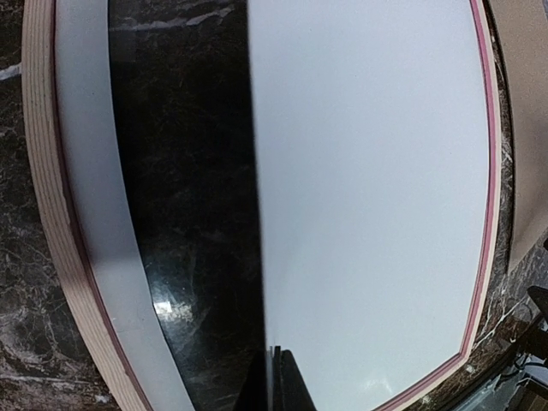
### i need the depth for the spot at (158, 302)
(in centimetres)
14.2 cm.

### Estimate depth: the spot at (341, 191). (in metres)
0.167 m.

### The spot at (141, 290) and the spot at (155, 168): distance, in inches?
2.4 in.

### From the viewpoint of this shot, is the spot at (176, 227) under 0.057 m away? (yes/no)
No.

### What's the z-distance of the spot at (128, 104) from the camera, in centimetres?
12.0 cm.

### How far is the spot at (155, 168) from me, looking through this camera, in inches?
5.1 in.

